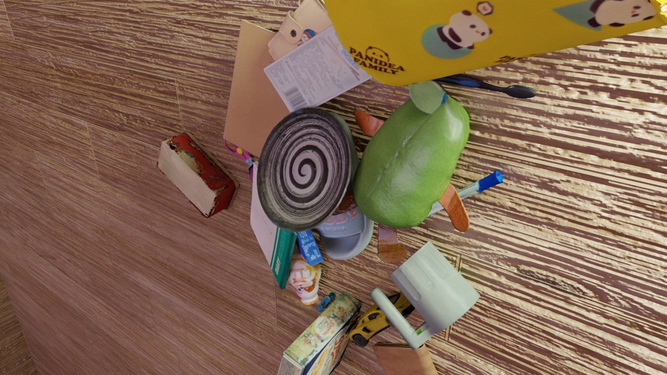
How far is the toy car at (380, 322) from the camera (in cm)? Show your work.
Edge pixels: (350, 339), (407, 299)
Real size ≈ 11.3 cm
Size in pixels = √((407 − 350)² + (339 − 299)²) = 70 px
Focal length ≈ 480 px
Distance from the camera = focal length × real size / size in pixels = 480 × 11.3 / 70 = 77.5 cm
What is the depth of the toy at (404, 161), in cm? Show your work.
Edge pixels: (434, 81), (387, 262)
Real size ≈ 24.6 cm
Size in pixels = √((434 − 387)² + (262 − 81)²) = 187 px
Distance from the camera = focal length × real size / size in pixels = 480 × 24.6 / 187 = 63.1 cm
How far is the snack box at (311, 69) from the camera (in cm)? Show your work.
Edge pixels: (279, 95), (348, 52)
Real size ≈ 11.2 cm
Size in pixels = √((348 − 279)² + (95 − 52)²) = 81 px
Distance from the camera = focal length × real size / size in pixels = 480 × 11.2 / 81 = 66.4 cm
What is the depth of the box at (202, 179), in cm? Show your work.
Edge pixels: (163, 140), (227, 207)
Real size ≈ 18.3 cm
Size in pixels = √((227 − 163)² + (207 − 140)²) = 93 px
Distance from the camera = focal length × real size / size in pixels = 480 × 18.3 / 93 = 94.5 cm
